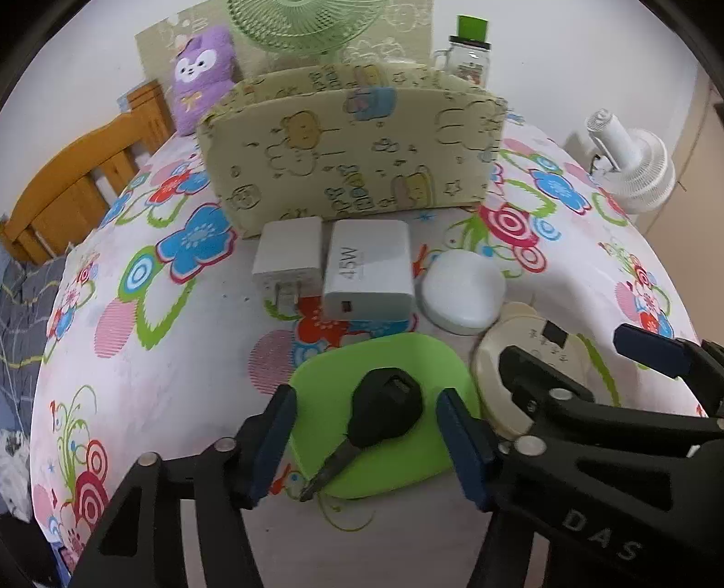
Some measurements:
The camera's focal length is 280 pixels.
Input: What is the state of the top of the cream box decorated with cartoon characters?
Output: Open at the top.
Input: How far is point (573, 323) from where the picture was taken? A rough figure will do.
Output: Roughly 15 centimeters from the viewpoint.
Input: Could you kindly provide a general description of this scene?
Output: A black gripper reaches over a table covered with a colourful floral cloth, where a dark key-like object lies on a green surface. Several small white objects are arranged nearby, with a cartoon-patterned box behind them. A purple plush toy, a green fan and a small white fan are visible towards the back.
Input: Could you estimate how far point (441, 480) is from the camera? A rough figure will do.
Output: 11 centimeters, roughly.
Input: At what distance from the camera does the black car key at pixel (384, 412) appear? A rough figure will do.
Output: That's 11 centimeters.
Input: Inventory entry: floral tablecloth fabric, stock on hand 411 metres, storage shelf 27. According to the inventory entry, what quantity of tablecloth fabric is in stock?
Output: The entry records 411 metres of tablecloth fabric in stock.
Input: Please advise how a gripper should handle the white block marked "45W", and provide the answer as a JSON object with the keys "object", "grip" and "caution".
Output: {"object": "white block marked 45W", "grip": "Hold it gently but firmly by two opposite sides", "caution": "Avoid dropping it, and do not disturb the neighbouring objects"}
